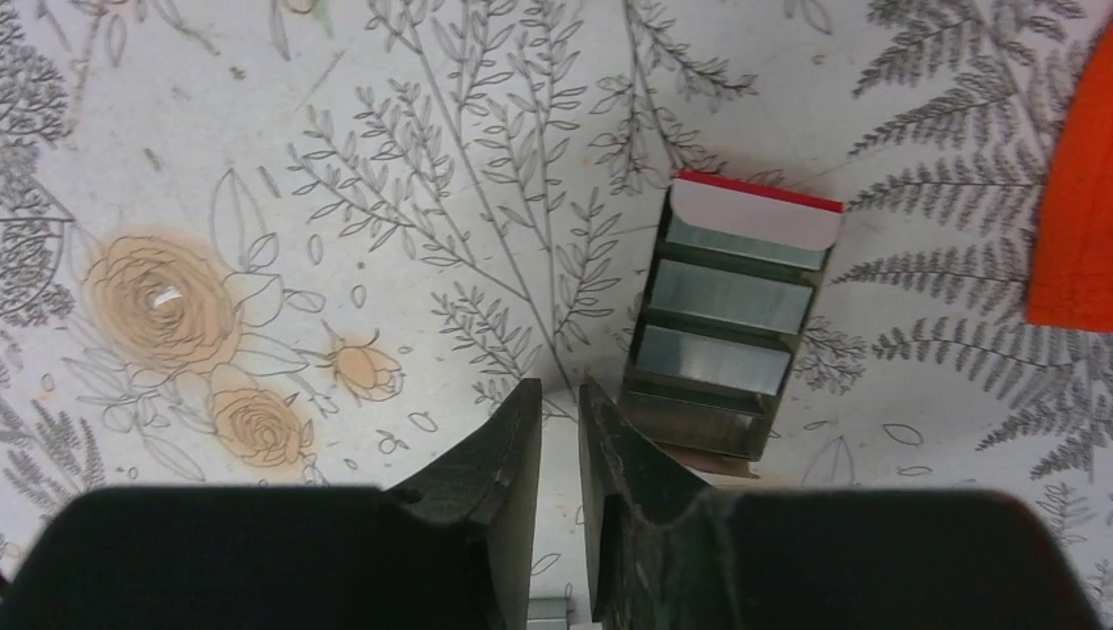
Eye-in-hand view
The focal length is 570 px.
* **the small red-edged card seen at (721, 204) z-depth:** 0.123 metres.
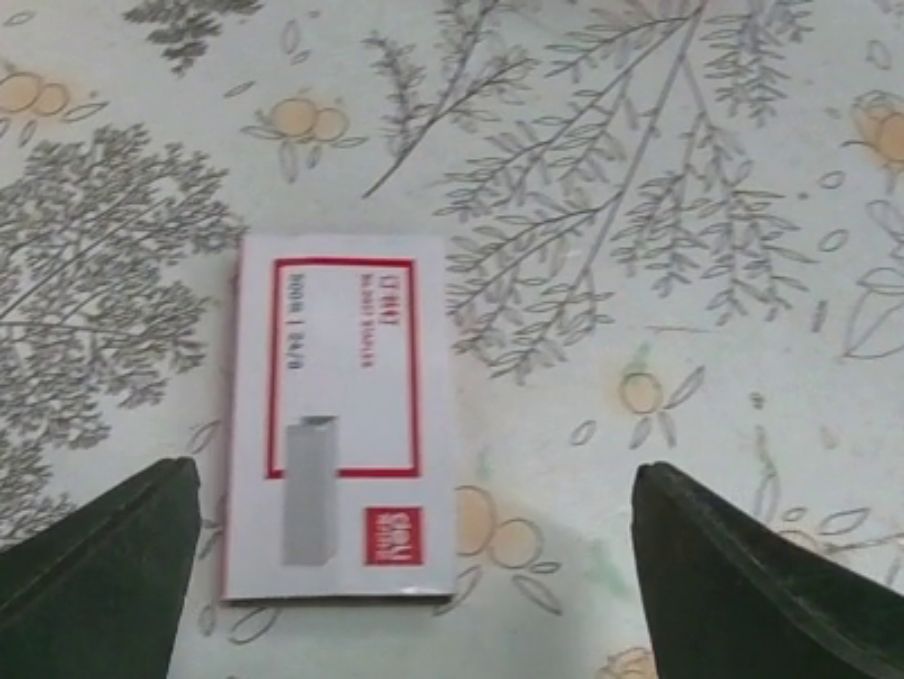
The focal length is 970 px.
* **the small box seen at (338, 531) z-depth:** 0.164 metres.
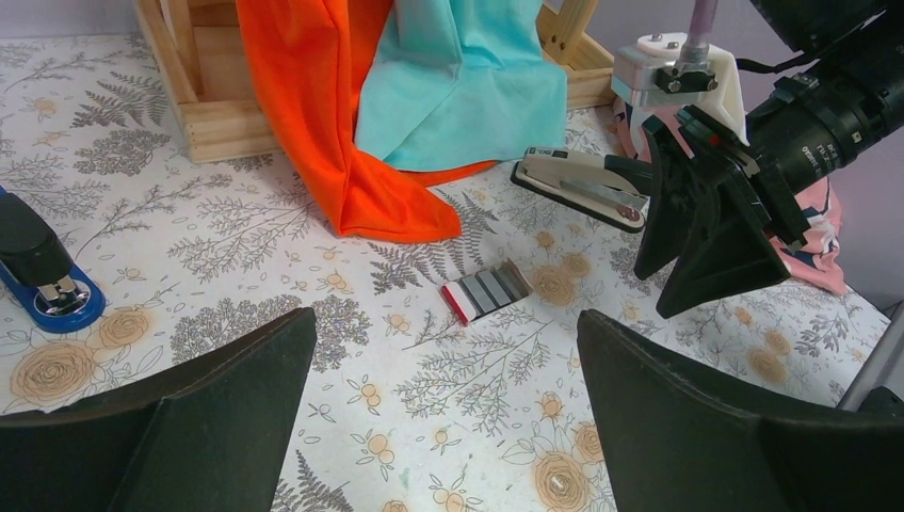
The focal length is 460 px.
* **the small box seen at (487, 290) z-depth:** 0.389 metres.
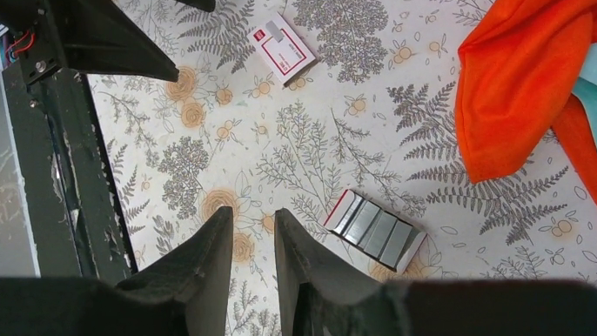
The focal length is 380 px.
* **the small box seen at (285, 53) z-depth:** 0.360 metres.
